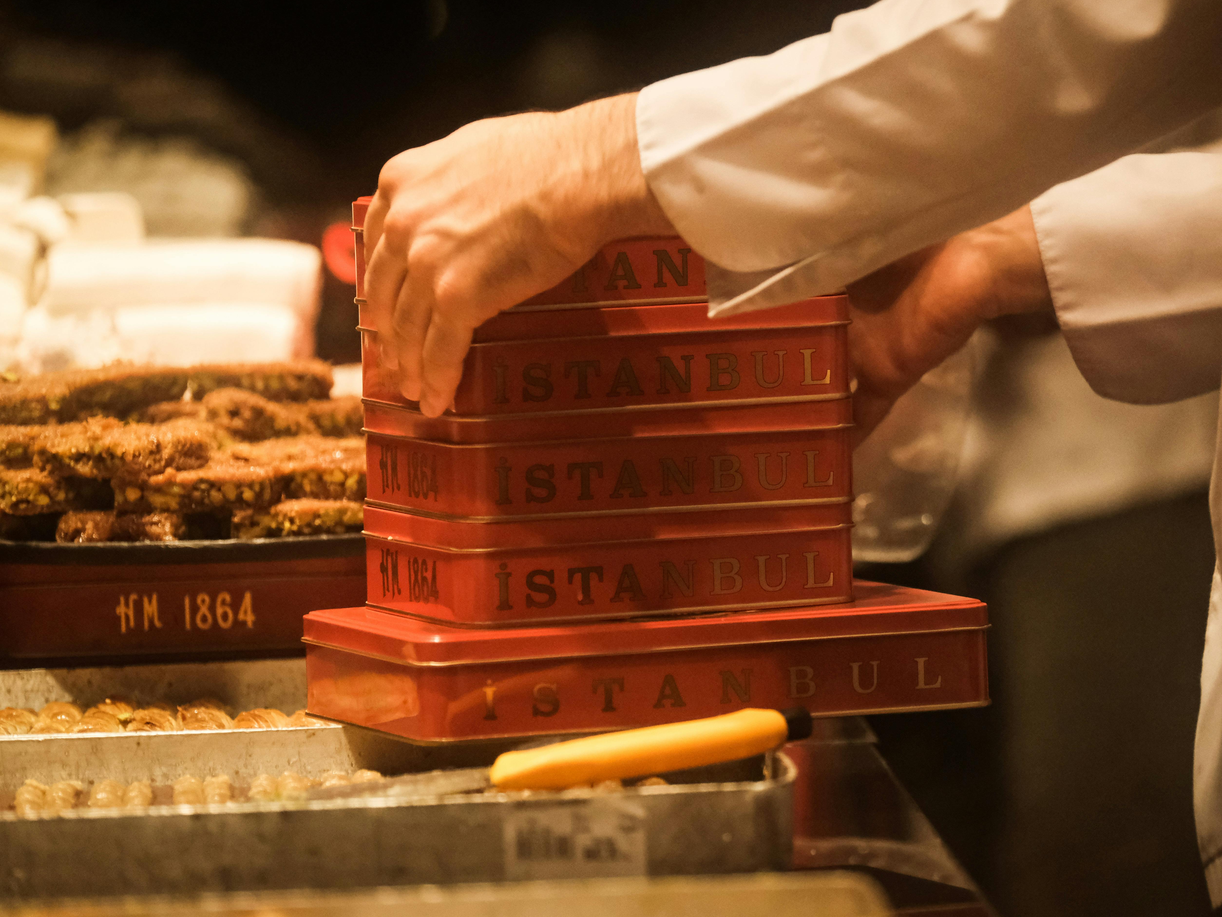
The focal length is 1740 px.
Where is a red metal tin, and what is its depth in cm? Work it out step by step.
Location: (648, 665)
Edges: (310, 683), (985, 651)
Apparent size = √((985 − 310)² + (683 − 651)²) = 676 px
Physical size ≈ 26.4 cm
Distance = focal length × physical size / apparent size = 1740 × 26.4 / 676 = 68.0 cm
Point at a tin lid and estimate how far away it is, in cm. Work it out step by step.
Location: (637, 635)
Edges: (303, 641), (984, 610)
Apparent size = √((984 − 303)² + (641 − 610)²) = 682 px
Physical size ≈ 26.7 cm
Distance = focal length × physical size / apparent size = 1740 × 26.7 / 682 = 68.1 cm
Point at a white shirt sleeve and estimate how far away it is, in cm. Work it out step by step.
Location: (1142, 271)
Edges: (1142, 156), (1142, 402)
Apparent size = 402 − 156 = 246 px
Physical size ≈ 12.1 cm
Distance = focal length × physical size / apparent size = 1740 × 12.1 / 246 = 85.6 cm
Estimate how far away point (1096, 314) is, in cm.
86.0
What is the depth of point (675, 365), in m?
0.705
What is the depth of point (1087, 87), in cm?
61.6
